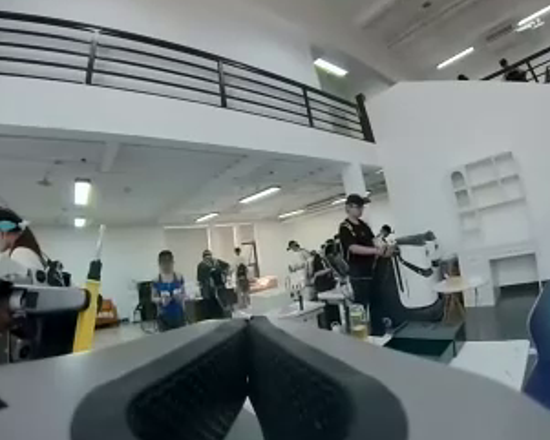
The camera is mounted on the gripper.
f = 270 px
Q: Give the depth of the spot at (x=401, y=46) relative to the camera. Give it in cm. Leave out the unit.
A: 629.9
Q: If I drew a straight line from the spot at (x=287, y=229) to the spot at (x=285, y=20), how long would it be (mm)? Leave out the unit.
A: 5230
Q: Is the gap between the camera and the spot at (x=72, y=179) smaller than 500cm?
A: Yes.
